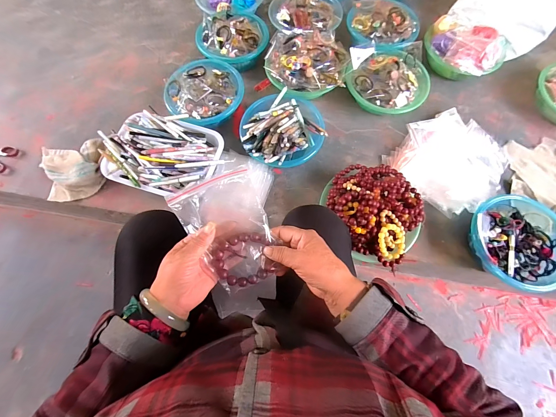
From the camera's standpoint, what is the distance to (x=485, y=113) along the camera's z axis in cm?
82.5

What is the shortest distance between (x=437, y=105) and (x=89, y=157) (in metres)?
1.045

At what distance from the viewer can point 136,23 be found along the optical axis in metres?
0.954

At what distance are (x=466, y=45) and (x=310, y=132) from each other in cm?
54.9

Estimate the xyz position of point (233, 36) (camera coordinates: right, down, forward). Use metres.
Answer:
(-0.135, -0.523, 0.804)

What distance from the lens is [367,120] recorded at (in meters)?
0.815

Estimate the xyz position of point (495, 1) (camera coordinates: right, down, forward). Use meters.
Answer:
(0.739, -0.704, 0.898)

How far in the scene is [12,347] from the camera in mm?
803

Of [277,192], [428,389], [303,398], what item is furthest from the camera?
[277,192]

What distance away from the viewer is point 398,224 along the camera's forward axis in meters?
0.594

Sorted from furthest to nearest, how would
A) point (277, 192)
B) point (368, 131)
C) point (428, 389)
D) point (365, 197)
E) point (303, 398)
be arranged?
point (368, 131) → point (277, 192) → point (365, 197) → point (428, 389) → point (303, 398)

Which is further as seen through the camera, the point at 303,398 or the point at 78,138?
the point at 78,138

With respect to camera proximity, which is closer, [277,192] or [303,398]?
[303,398]

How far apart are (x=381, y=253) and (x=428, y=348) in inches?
12.46

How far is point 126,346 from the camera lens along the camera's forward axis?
29.5 centimetres

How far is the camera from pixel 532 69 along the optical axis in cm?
88.6

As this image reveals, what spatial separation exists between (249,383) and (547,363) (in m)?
1.018

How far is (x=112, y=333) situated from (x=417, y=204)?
2.018 ft

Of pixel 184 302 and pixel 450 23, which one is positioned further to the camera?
pixel 450 23

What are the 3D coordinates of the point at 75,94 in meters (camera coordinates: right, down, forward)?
(-0.648, -0.362, 0.843)

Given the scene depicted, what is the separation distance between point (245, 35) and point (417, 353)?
0.908 metres

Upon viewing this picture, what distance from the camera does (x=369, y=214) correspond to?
0.564 meters

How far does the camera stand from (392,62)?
802 mm
